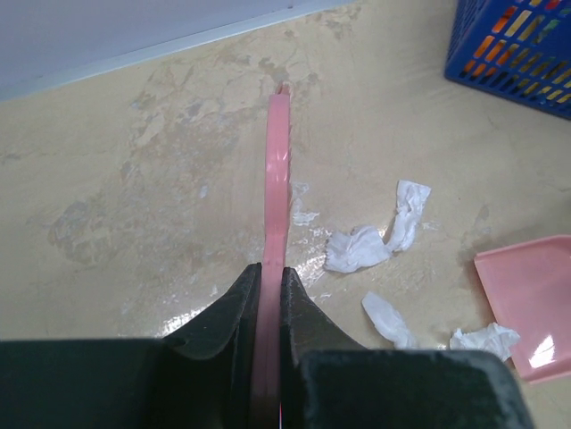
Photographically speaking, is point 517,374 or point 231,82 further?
point 231,82

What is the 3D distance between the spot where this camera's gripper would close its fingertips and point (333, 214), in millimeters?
287

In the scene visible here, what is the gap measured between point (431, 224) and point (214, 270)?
271 mm

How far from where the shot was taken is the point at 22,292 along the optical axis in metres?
0.367

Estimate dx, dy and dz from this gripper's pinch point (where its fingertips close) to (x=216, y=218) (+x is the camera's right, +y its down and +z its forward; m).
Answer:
(-0.080, -0.023, 0.263)

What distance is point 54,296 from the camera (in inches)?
14.52

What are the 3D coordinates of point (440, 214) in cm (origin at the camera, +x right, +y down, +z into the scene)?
(19.0, -0.3, 44.1)

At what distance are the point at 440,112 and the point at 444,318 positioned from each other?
0.919 feet

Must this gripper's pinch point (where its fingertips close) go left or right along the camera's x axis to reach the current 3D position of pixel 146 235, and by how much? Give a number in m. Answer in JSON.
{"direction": "left", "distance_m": 0.157}

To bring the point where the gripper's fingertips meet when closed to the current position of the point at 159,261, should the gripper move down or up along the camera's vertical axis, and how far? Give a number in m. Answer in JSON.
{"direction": "down", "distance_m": 0.025}

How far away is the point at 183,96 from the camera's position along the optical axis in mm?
455

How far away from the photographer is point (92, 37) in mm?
444

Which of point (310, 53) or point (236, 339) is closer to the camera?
point (236, 339)

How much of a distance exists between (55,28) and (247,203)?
31.3 centimetres

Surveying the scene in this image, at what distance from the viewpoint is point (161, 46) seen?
476 millimetres

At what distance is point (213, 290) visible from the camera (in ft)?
1.269

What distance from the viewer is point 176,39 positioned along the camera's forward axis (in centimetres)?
48.1

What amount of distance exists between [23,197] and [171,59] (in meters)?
0.252

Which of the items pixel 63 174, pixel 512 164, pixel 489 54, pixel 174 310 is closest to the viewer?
pixel 174 310

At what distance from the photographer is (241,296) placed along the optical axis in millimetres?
107

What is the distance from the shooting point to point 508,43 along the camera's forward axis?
1.347 ft

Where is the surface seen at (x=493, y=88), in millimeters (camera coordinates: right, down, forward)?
(285, -182, 484)

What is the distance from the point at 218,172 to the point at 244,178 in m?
0.034

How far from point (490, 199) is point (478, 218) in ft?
0.110

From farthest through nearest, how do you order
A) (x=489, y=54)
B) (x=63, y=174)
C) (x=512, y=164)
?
(x=512, y=164) → (x=489, y=54) → (x=63, y=174)

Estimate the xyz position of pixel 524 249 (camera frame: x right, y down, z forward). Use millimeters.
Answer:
(294, 41, 434)

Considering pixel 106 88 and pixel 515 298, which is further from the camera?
pixel 106 88
